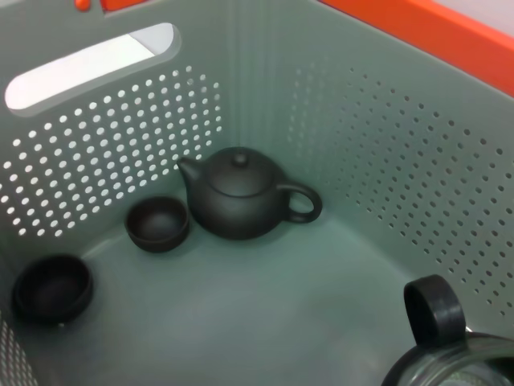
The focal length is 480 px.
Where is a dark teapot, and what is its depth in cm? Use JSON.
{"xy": [239, 190], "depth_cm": 38.1}
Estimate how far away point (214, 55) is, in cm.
35.2
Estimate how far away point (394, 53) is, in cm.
28.8
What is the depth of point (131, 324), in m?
0.34
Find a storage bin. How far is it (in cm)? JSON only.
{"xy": [400, 138], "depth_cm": 31.6}
